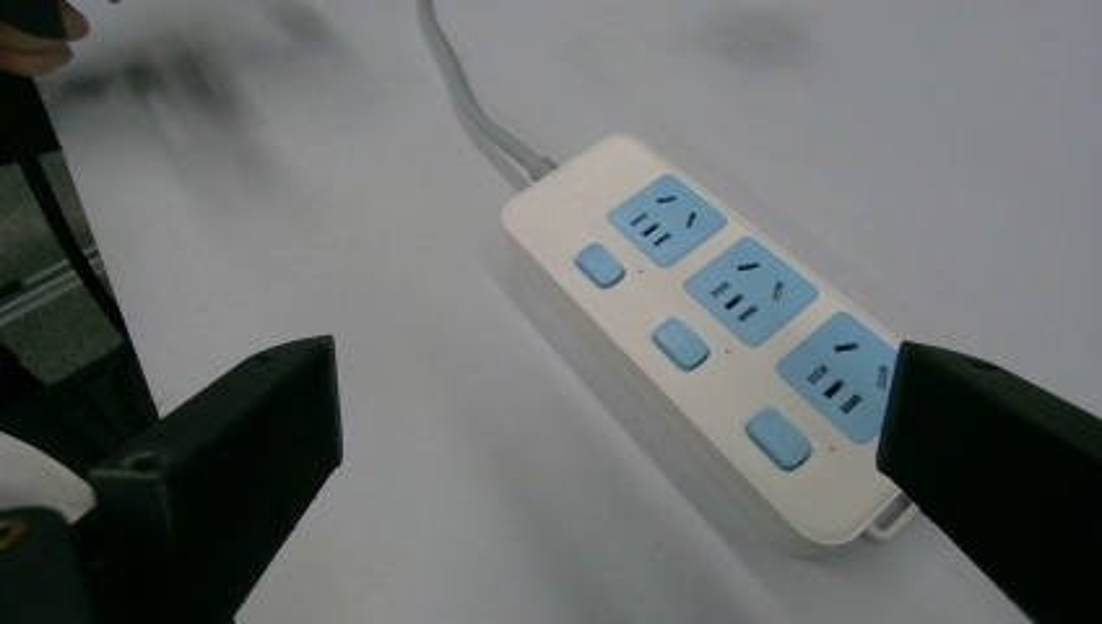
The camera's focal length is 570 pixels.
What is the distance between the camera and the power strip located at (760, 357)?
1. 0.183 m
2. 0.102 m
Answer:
1
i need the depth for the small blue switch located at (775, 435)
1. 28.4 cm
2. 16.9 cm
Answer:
2
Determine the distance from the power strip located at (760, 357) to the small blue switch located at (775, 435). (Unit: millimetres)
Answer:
26 mm.
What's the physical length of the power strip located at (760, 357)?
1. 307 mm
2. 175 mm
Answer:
2
